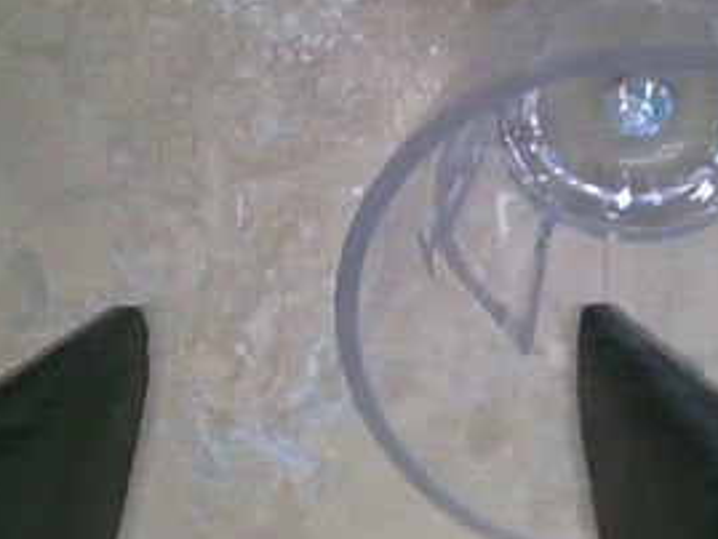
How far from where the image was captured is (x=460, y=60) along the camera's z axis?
8.43 inches

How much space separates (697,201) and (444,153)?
56mm

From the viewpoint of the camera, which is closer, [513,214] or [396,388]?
[513,214]

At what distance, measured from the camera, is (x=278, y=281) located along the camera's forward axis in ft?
0.83

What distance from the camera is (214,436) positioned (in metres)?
0.28

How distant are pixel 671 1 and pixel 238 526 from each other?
0.612 ft

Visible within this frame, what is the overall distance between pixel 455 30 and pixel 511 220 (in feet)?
0.15

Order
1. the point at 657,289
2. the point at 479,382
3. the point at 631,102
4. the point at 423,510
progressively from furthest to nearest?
the point at 423,510 > the point at 479,382 > the point at 657,289 > the point at 631,102

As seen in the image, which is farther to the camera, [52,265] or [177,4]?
[52,265]

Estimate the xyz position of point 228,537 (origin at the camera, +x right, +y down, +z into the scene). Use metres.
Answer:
(-0.036, 0.074, 0.304)

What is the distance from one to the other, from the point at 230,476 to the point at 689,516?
0.21m

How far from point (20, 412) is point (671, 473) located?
0.06 meters

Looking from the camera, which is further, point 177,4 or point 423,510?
point 423,510

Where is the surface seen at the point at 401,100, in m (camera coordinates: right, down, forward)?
(0.009, -0.037, 0.222)

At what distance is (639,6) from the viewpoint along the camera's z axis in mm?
200

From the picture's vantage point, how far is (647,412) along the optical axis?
0.10m

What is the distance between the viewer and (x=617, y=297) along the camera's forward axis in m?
0.24

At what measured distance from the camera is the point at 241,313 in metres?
0.26

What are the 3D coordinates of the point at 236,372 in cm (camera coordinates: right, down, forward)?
(-3.1, 2.5, 27.2)

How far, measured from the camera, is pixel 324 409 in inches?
10.70

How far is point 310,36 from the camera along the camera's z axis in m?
0.22

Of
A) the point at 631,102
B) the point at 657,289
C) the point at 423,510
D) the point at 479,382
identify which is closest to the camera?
the point at 631,102

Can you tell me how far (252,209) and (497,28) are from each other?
0.241 feet
